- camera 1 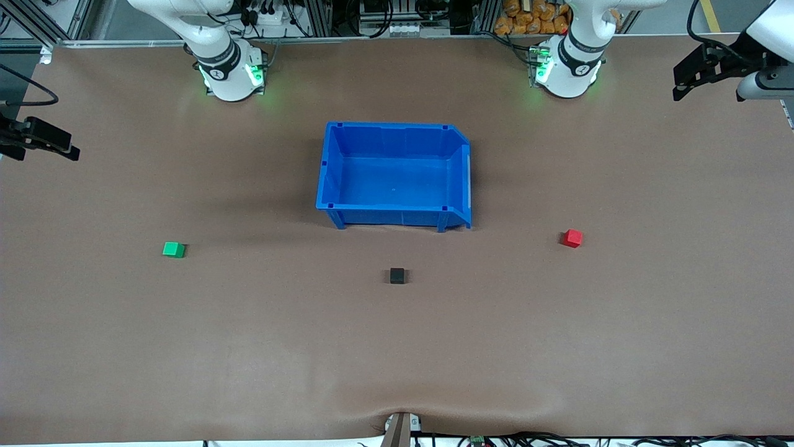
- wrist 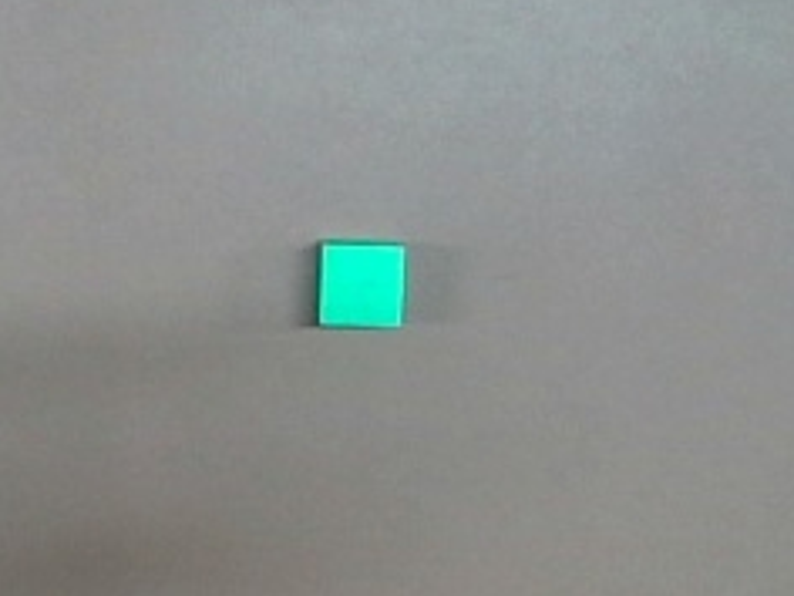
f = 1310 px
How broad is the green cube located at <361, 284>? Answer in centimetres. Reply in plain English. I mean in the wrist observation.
Looks like 4.1 cm.

